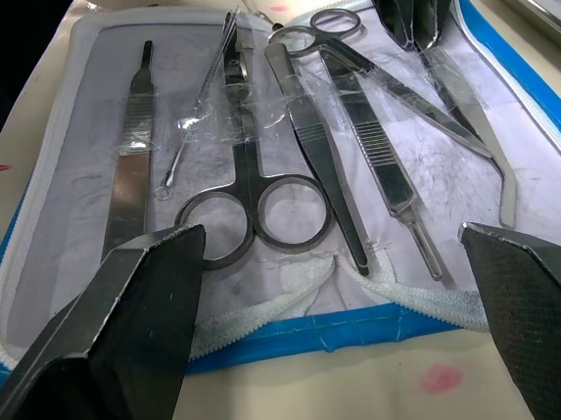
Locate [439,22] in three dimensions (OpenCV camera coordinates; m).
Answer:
(0.074, -0.087, 0.175)

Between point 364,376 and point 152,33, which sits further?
point 152,33

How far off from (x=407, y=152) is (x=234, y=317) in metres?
0.082

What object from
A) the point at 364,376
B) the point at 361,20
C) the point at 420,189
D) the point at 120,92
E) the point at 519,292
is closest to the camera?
the point at 519,292

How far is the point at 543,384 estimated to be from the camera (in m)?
0.067

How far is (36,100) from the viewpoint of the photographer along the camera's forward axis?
0.184 metres

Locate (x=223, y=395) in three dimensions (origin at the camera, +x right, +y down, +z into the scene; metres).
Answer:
(-0.013, 0.044, 0.091)

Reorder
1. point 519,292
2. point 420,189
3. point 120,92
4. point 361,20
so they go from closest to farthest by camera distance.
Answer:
point 519,292
point 420,189
point 120,92
point 361,20

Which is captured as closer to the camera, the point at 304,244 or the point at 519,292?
the point at 519,292

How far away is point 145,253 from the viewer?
0.070m

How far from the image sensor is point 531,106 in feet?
0.483

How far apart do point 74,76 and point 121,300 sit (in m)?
0.128

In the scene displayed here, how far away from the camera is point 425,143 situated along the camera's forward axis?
13.7 centimetres

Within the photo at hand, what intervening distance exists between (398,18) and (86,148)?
147mm

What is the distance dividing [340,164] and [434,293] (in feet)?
0.171

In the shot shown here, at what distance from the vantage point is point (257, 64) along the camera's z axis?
0.170 m

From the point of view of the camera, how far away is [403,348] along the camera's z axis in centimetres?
9.6

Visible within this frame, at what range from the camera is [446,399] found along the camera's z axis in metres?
0.089

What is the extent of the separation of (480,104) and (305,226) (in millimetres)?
91

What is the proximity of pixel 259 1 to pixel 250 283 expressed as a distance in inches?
8.17

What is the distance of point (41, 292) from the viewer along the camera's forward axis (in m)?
0.097

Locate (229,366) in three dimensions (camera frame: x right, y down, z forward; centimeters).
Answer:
(-1.2, 3.8, 9.4)

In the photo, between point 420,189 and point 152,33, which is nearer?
point 420,189
